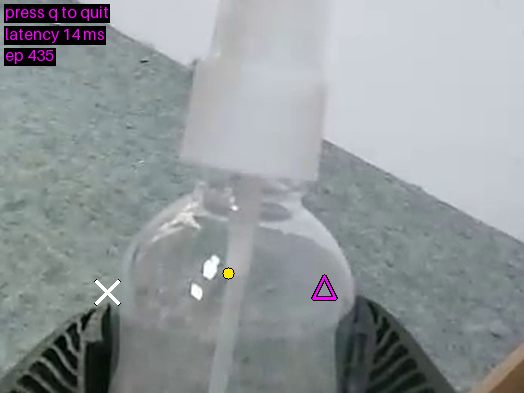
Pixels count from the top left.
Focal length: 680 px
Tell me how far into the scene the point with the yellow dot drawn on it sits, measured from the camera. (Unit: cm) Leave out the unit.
11.1
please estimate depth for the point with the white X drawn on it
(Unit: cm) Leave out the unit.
32.5
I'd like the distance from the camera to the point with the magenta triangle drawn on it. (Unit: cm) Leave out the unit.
11.8
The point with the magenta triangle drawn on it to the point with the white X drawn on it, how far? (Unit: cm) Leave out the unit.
22.6
